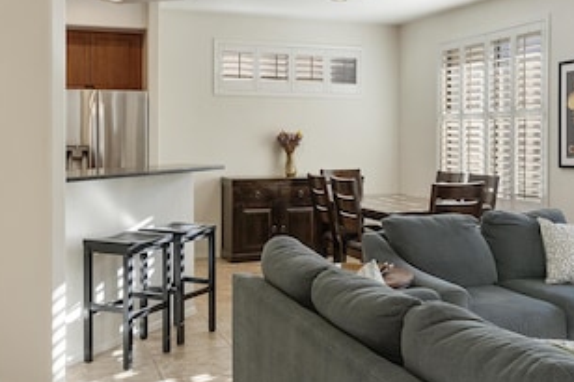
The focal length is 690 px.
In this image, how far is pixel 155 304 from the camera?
464 centimetres

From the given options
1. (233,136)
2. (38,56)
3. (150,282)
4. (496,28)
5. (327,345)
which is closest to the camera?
(327,345)

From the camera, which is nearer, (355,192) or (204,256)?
(355,192)

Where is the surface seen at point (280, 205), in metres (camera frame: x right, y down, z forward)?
(-0.06, 0.15, 7.23)

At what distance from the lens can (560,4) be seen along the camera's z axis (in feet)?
18.3

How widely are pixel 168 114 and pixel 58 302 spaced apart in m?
3.88

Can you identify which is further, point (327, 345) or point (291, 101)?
point (291, 101)

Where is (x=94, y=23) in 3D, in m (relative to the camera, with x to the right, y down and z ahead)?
(-1.74, -1.53, 6.41)

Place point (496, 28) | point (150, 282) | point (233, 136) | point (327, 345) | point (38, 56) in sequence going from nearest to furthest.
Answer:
point (327, 345), point (38, 56), point (150, 282), point (496, 28), point (233, 136)

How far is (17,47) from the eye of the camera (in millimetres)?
3631

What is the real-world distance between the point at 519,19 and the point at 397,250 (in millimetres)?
3305

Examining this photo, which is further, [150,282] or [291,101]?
[291,101]

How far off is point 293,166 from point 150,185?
10.4 ft

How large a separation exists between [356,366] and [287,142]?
6.01m

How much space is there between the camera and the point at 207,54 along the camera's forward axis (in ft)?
24.3

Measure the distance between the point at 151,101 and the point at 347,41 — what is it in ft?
8.07

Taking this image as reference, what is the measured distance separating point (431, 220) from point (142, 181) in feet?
6.36

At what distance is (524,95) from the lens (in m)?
6.06

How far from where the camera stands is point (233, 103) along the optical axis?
752 centimetres

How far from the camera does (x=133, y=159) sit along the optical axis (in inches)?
250

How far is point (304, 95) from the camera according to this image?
307 inches

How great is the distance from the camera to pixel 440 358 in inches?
57.8

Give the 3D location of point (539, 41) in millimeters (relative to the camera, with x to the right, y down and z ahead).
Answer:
(2192, -1294, 5865)
